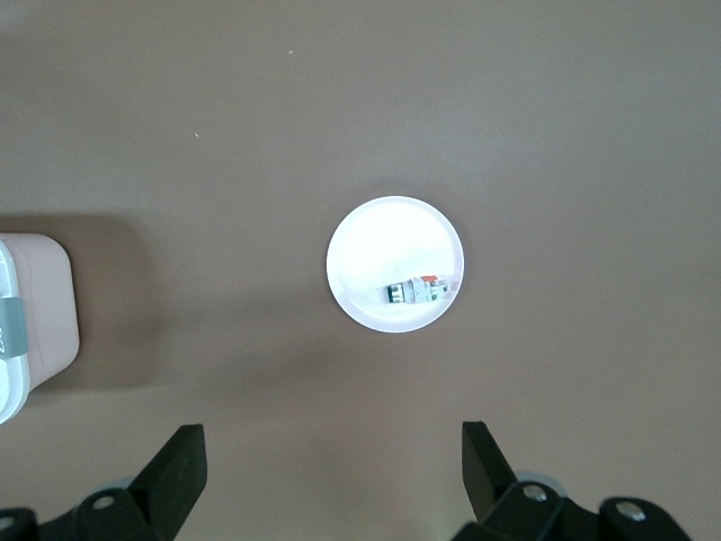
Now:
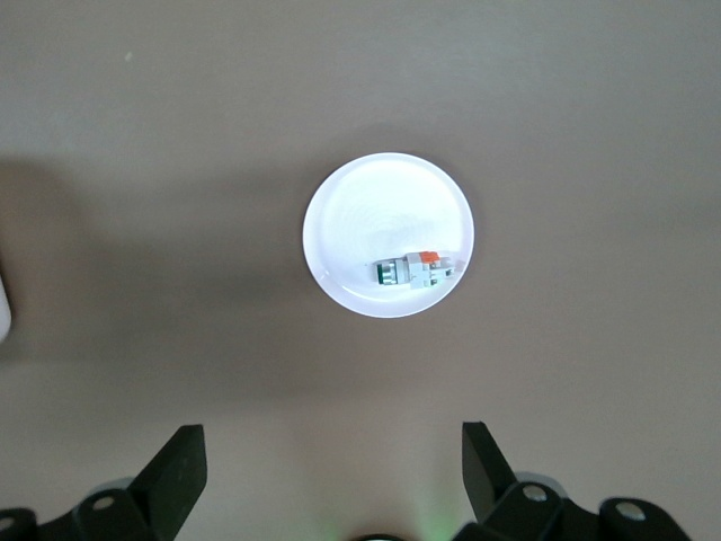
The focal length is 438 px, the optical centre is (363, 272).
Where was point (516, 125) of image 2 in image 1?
[489, 173]
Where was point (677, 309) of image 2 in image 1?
[641, 317]
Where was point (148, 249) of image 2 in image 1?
[199, 282]
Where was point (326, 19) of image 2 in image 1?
[342, 104]
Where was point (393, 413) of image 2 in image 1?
[407, 425]
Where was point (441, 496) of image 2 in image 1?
[455, 511]
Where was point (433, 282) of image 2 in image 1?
[433, 297]
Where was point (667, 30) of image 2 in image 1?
[591, 103]
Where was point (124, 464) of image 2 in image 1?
hidden
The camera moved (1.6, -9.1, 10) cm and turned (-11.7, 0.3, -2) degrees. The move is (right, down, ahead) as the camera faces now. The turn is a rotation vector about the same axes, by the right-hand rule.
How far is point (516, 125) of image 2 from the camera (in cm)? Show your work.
Match in image 1: (489, 173)
Lens distortion: small
With the camera's turn undone = (489, 173) rotated by (11.7, -0.3, 2) degrees = (500, 78)
Parallax in y = 78 - 125 = -47 px
Pixels from centre = 78 - 272 = -194 px
Depth = (focal length × move down - pixels from centre × move ahead) / parallax = (438 × (-9.1) - (-194) × 10) / (-47) = (-3985.8 - (-1940)) / (-47) = -2045.8 / (-47) = 43.5 cm
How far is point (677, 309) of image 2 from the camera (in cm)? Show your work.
Match in image 1: (641, 317)
Lens distortion: small
With the camera's turn undone = (641, 317) rotated by (11.7, -0.3, 2) degrees = (637, 237)
Parallax in y = 237 - 309 = -72 px
Pixels from centre = 237 - 272 = -35 px
Depth = (focal length × move down - pixels from centre × move ahead) / parallax = (438 × (-9.1) - (-35) × 10) / (-72) = (-3985.8 - (-350)) / (-72) = -3635.8 / (-72) = 50.5 cm
